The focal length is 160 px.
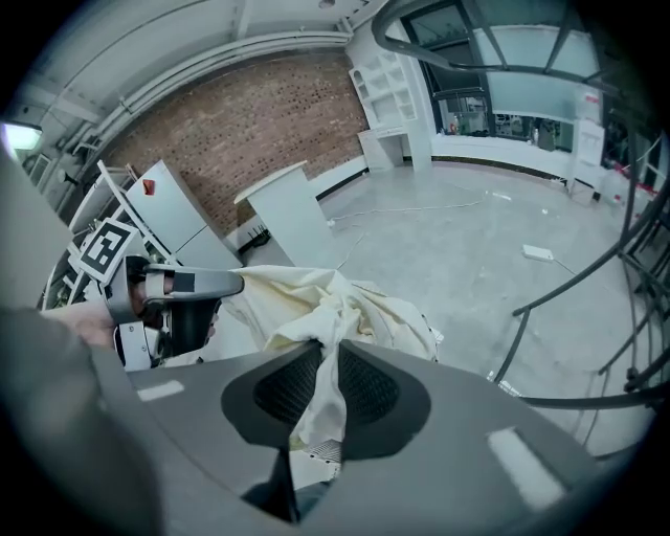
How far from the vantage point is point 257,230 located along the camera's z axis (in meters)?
2.196

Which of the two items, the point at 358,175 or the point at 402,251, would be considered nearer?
the point at 402,251

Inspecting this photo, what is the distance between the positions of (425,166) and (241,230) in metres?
2.973

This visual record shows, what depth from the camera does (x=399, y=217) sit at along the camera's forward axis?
1.352 m

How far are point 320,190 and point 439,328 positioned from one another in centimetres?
251.5

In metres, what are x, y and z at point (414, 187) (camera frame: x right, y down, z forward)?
(0.987, -0.910, 1.666)

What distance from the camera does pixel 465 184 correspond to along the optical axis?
134.3 centimetres

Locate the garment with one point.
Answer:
(320,394)

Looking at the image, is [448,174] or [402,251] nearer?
[402,251]

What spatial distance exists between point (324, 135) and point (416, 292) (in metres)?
2.652

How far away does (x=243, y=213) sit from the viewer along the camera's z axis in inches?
79.98

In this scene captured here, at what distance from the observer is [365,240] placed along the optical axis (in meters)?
1.295

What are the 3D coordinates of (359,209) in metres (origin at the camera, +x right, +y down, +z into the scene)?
(0.318, -0.615, 1.736)

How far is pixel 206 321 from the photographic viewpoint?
0.145m

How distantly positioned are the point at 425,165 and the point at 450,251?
1.989 metres

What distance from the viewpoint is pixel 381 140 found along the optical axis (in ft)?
6.992

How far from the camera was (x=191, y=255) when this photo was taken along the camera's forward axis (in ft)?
4.494

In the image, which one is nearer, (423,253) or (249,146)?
(423,253)
